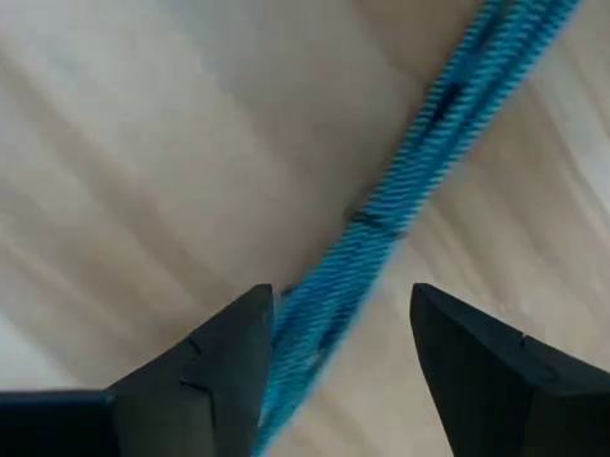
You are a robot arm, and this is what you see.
Forward gap along the tool axis between gripper tips and the teal braided coil at x=517, y=26? No need to be exact. Tell me briefly.
=> Around 33 millimeters to go.
Determine whether the gripper is lined up with the teal braided coil at x=517, y=26 to a tolerance of 40 millimeters.
=> no
